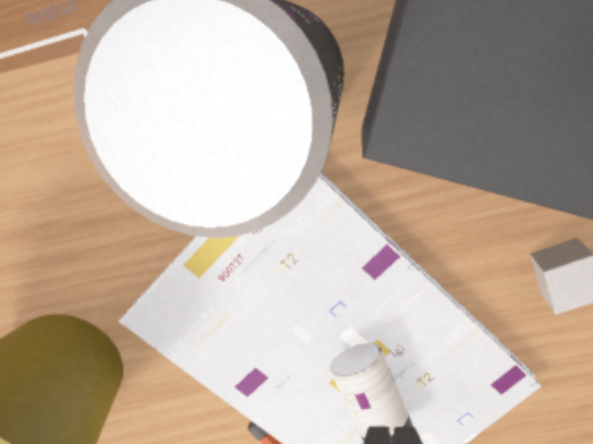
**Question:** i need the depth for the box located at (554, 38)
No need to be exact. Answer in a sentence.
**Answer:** From the lens, the box located at (554, 38) is about 0.18 metres away.

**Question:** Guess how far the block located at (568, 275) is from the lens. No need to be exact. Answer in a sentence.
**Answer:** The estimated depth of the block located at (568, 275) from the camera is 0.24 metres.

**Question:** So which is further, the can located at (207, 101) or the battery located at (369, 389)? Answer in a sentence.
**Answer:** Seen from the camera, of the can located at (207, 101) and the battery located at (369, 389) the further one is the battery.

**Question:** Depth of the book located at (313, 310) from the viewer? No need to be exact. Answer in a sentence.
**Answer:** From where the picture was taken, the book located at (313, 310) is about 0.27 metres away.

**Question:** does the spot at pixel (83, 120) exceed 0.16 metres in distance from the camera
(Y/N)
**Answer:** N

